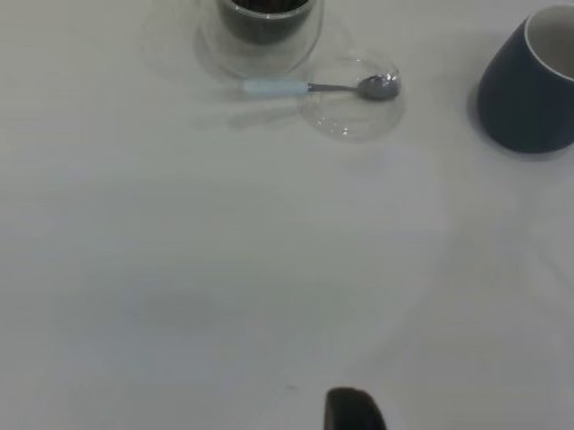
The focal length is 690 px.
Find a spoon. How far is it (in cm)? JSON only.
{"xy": [376, 87], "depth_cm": 58.4}
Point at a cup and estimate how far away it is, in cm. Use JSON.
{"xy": [524, 101], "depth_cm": 52.4}
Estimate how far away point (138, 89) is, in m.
0.57
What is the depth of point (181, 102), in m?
0.57
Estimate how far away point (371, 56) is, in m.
0.61
